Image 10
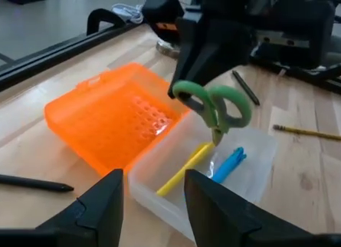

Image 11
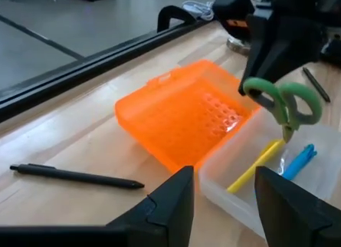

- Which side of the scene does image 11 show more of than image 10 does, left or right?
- left
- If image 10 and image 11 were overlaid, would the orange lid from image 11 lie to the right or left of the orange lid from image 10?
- right
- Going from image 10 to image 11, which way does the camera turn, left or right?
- left
